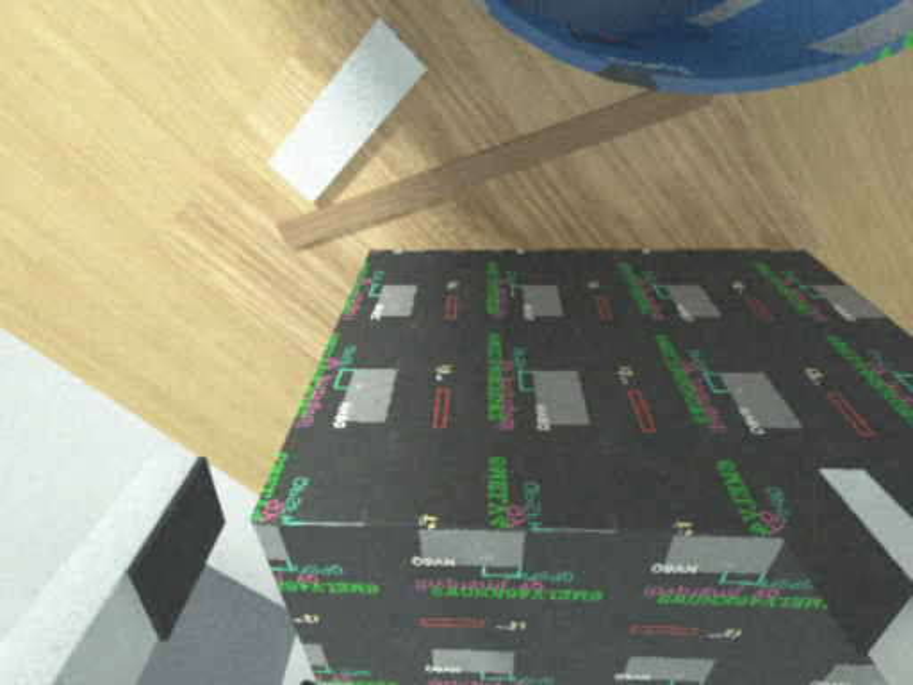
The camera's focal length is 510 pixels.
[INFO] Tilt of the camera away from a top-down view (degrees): 35°
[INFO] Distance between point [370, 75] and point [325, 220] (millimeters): 79 mm
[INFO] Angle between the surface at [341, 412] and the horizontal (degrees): 90°
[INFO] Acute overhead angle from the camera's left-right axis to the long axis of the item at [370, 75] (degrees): 45°
